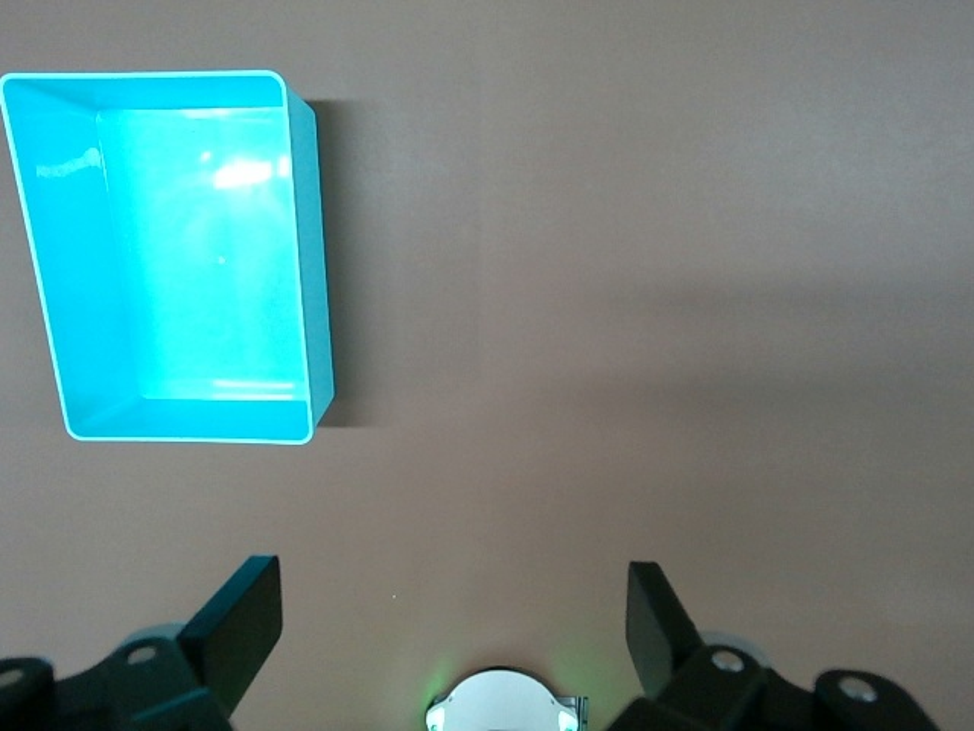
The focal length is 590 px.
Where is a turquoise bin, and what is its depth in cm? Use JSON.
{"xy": [171, 194], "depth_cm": 59.5}
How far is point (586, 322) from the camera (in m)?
0.611
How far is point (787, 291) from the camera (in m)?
0.595
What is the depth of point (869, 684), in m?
0.096
